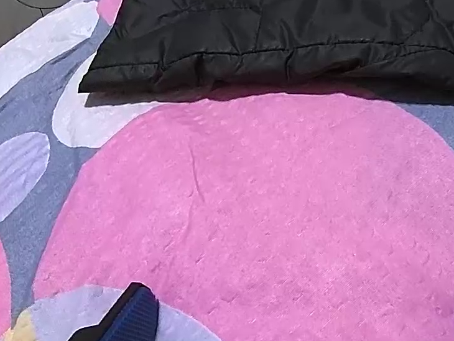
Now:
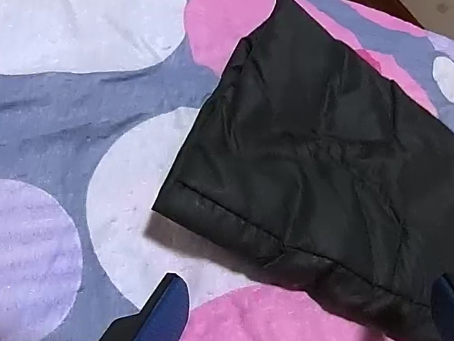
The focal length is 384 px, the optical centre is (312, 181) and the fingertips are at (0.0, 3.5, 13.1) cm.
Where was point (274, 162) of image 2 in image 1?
[156, 32]
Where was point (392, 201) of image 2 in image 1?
[251, 5]
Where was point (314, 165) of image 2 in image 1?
[185, 20]
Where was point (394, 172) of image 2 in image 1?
out of view
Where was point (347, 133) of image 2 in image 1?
out of view
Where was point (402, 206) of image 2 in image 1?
[261, 4]
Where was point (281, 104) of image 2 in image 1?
[155, 4]
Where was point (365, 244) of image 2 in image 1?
[227, 36]
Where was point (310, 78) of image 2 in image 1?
out of view
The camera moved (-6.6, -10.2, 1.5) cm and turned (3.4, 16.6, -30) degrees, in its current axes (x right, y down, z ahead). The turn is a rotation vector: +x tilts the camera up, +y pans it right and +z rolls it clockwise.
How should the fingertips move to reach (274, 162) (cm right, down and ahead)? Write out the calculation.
In image 1: (156, 32)
Lens distortion: too large to triangulate
Depth by eye ≈ 13.9 cm
Right of the camera = (x − centre x) × depth / focal length = (274 − 312) × 13.9 / 384 = -1.4 cm
Down from the camera = (y − centre y) × depth / focal length = (162 − 181) × 13.9 / 384 = -0.7 cm
From the fingertips = (right, down, depth) − fingertips = (-1.4, -0.7, 13.9) − (0.0, 3.5, 13.1) = (-1.4, -4.2, 0.8) cm
Between the fingers? no
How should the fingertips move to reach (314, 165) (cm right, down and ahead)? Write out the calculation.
In image 1: (185, 20)
Lens distortion: too large to triangulate
Depth by eye ≈ 14.8 cm
Right of the camera = (x − centre x) × depth / focal length = (314 − 312) × 14.8 / 384 = 0.1 cm
Down from the camera = (y − centre y) × depth / focal length = (165 − 181) × 14.8 / 384 = -0.6 cm
From the fingertips = (right, down, depth) − fingertips = (0.1, -0.6, 14.8) − (0.0, 3.5, 13.1) = (0.1, -4.1, 1.7) cm
Between the fingers? no
